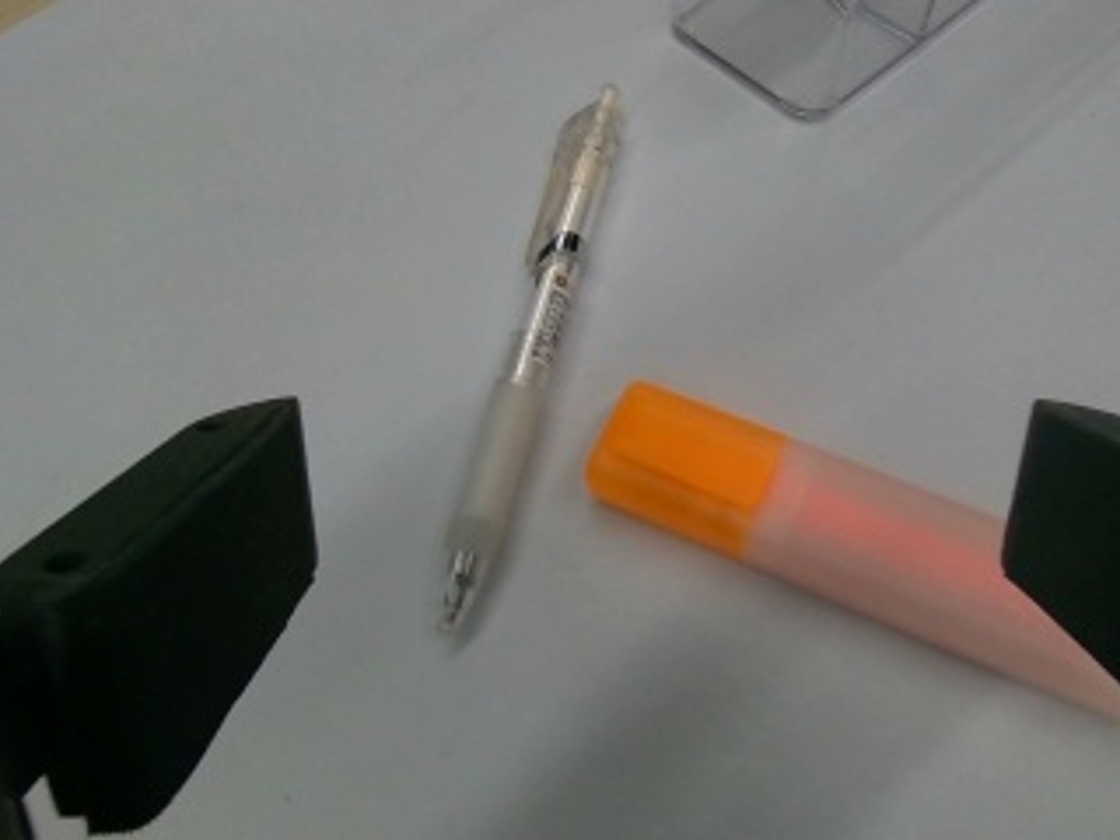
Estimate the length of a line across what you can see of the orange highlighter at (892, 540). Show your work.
Physical size ≈ 2.5 cm
Edge pixels: (862, 612), (914, 489)
Apparent size = √((914 − 862)² + (612 − 489)²) = 134 px
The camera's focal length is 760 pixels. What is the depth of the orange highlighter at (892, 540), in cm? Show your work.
Distance = focal length × physical size / apparent size = 760 × 2.5 / 134 = 14.2 cm
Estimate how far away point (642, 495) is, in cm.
15.2
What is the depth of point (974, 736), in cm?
14.1
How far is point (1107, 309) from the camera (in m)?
0.174
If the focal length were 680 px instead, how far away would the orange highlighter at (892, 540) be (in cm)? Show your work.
Distance = focal length × physical size / apparent size = 680 × 2.5 / 134 = 12.7 cm
